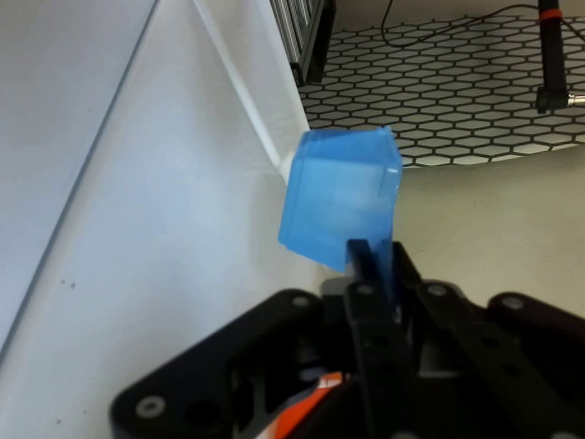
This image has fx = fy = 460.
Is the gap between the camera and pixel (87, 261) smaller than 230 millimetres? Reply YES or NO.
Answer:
YES
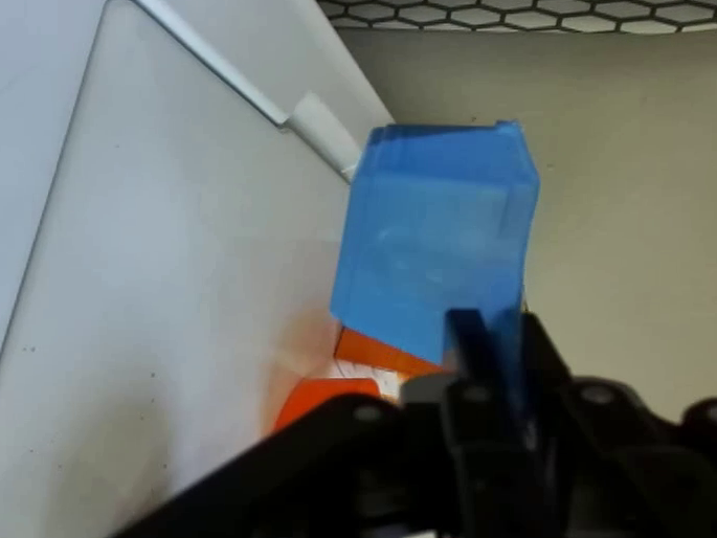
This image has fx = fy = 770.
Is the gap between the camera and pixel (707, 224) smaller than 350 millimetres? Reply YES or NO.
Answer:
NO
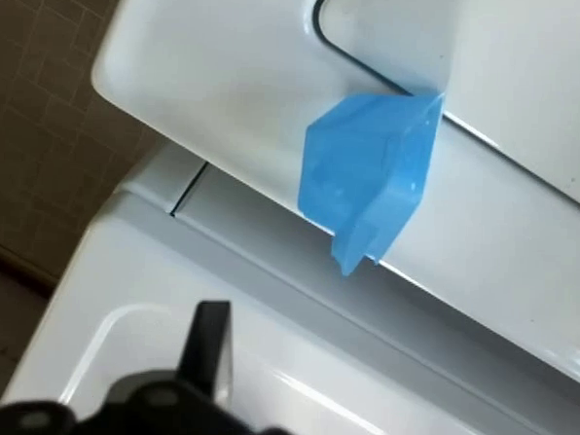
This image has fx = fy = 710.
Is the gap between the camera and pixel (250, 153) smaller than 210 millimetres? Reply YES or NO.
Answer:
NO
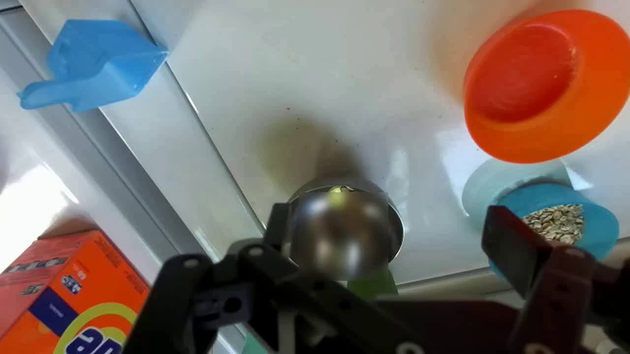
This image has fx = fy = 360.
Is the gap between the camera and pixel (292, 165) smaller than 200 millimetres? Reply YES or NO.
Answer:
NO
